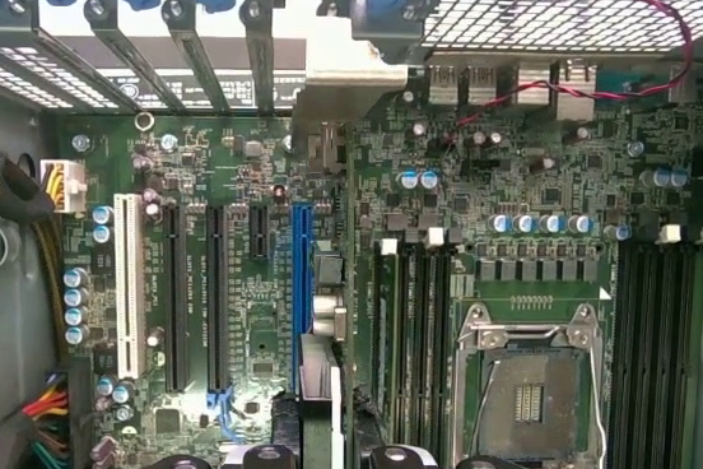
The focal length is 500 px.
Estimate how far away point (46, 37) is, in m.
0.137
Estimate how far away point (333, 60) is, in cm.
13.9
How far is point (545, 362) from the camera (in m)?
0.251
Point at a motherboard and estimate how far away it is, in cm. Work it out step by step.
Position in the image: (466, 244)
Opposite edges: (67, 282), (617, 296)
Size in pixels = sqrt((617 - 67)^2 + (296 - 282)^2) = 550 px
Actual size: about 27.1 cm
Depth = focal length * actual size / size in pixels = 500 * 27.1 / 550 = 24.6 cm
